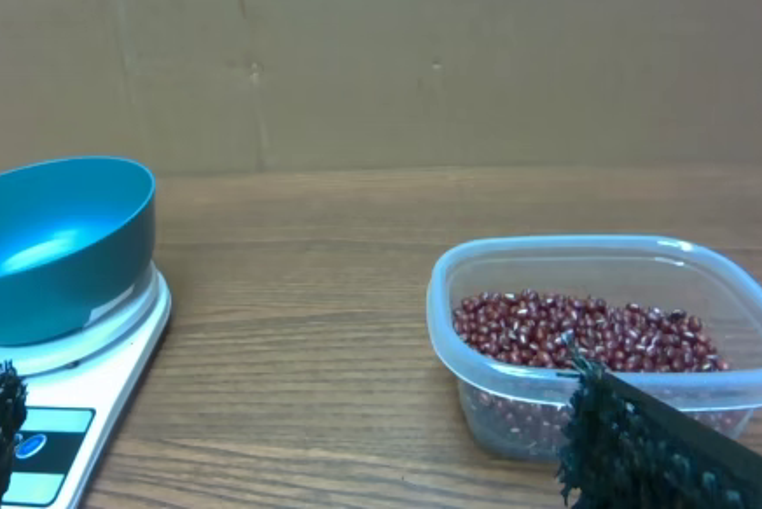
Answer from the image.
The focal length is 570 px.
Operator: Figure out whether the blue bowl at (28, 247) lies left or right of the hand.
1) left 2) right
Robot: 1) left
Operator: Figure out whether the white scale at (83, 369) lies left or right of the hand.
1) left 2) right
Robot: 1) left
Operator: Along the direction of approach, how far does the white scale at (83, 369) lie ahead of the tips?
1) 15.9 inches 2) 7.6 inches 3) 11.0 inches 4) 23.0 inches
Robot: 2) 7.6 inches
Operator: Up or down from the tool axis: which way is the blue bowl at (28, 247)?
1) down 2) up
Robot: 1) down
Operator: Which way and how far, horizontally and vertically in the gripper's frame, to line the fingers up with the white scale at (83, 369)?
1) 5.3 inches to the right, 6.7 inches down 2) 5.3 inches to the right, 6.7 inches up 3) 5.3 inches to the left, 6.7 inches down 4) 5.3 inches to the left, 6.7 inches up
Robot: 3) 5.3 inches to the left, 6.7 inches down
